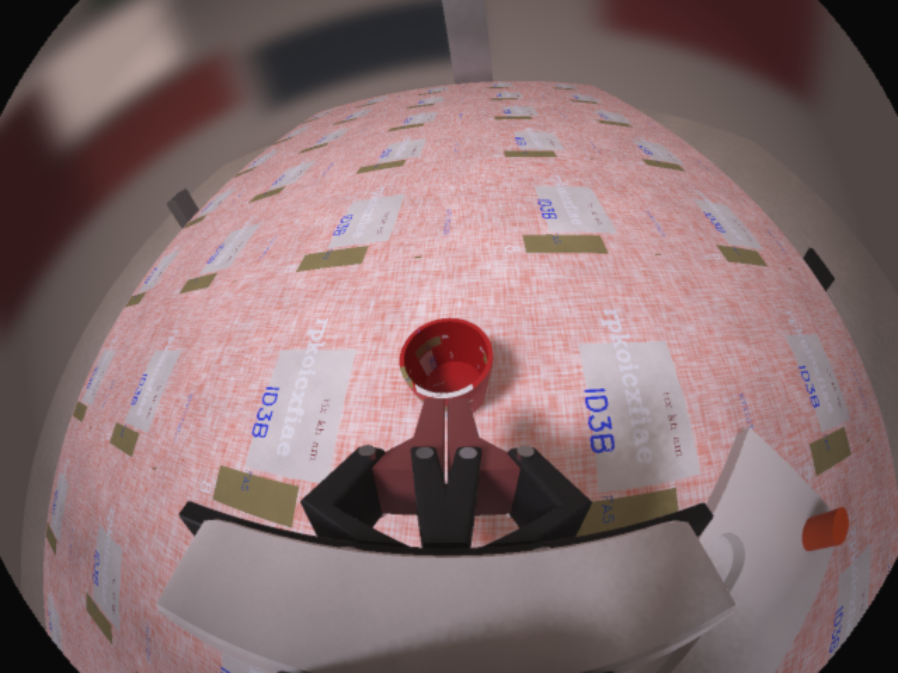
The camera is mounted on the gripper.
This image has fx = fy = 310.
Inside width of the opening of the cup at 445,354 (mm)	46
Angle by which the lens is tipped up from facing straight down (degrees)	37
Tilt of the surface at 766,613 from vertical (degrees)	90
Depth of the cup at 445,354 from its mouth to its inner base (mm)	39
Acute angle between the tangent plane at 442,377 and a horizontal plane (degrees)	0
